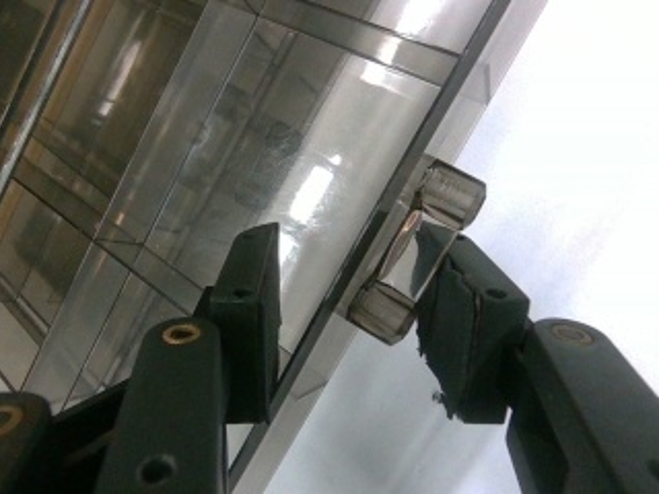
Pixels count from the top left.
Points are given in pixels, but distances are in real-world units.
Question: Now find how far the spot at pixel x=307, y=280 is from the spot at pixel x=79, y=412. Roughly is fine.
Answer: 12 centimetres

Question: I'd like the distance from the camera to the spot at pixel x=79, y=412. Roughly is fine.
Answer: 6 centimetres

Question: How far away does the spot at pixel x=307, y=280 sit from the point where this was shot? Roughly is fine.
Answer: 18 centimetres

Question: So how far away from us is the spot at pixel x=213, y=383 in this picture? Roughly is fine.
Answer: 6 centimetres

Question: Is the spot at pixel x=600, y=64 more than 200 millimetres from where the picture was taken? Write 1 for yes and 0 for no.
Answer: 0

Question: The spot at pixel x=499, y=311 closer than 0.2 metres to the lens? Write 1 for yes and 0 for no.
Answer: 1

